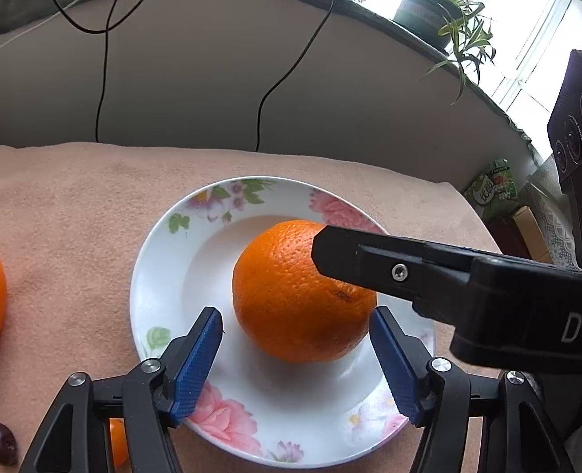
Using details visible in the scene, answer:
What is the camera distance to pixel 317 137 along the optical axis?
0.435 metres

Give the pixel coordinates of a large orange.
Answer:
(301,291)

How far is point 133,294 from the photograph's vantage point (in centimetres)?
10.7

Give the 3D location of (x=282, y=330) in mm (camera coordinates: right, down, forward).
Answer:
(-3, 38, 106)

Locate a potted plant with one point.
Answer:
[430, 11]

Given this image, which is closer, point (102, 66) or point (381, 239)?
point (381, 239)

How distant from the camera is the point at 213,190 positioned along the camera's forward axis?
0.546ft

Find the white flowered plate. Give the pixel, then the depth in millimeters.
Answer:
[159, 256], 130 millimeters

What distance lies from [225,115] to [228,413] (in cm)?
36.3

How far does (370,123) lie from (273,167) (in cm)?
27.6

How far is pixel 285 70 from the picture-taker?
326 millimetres

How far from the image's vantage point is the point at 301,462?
0.085 m

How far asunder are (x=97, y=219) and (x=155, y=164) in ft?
0.240

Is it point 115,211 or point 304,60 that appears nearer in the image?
point 115,211

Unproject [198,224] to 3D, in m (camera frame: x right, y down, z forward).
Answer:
(-0.055, -0.007, 0.156)

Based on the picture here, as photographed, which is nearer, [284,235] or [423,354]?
[423,354]

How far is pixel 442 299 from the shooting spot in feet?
0.186

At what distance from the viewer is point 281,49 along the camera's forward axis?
0.300 meters

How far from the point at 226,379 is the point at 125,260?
3.69 inches

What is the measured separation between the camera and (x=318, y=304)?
4.14 inches
